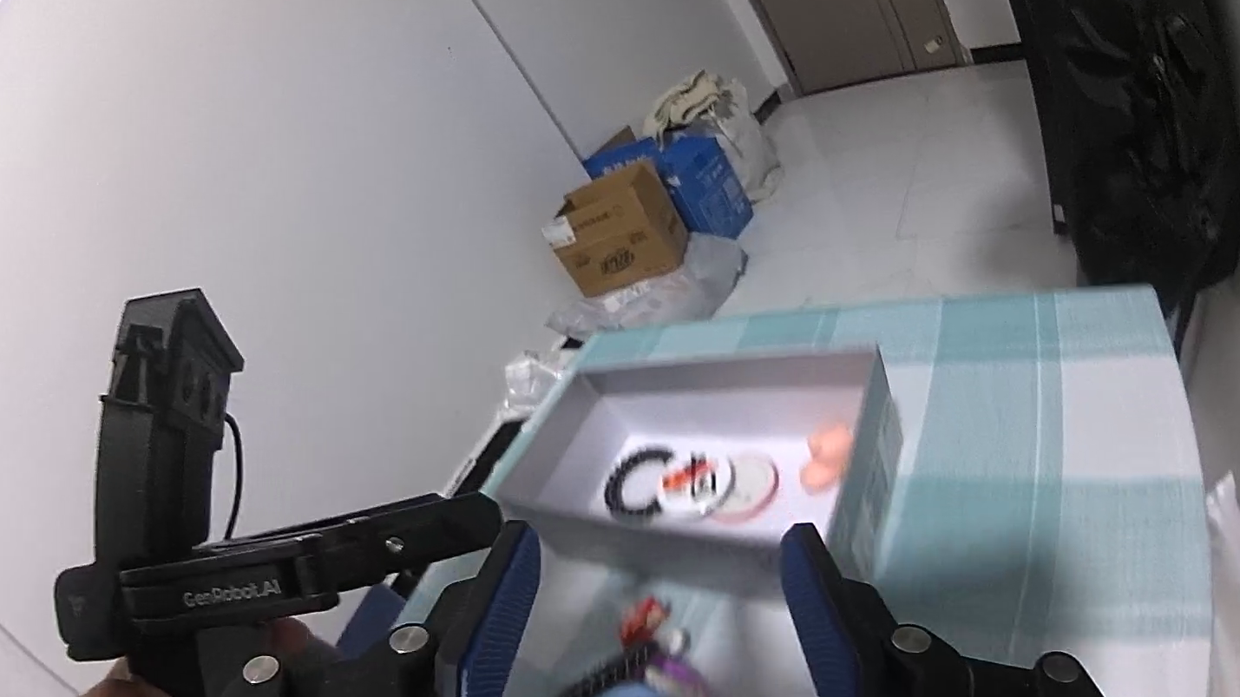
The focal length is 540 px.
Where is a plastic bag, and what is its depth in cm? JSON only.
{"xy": [693, 292], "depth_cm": 117.2}
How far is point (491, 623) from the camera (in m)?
0.081
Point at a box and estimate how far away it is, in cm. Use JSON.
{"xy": [616, 233], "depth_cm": 115.0}
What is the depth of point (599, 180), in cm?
123.8
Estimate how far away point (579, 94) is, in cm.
134.1
